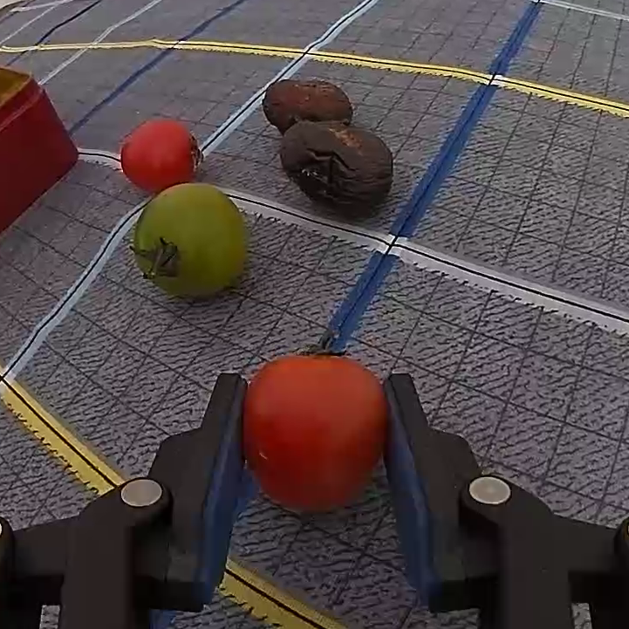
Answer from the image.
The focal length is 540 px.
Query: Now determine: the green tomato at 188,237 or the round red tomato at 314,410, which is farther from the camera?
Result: the green tomato
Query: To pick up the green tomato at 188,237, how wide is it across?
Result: 3.6 cm
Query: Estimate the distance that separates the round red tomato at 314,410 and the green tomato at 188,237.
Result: 7.4 cm
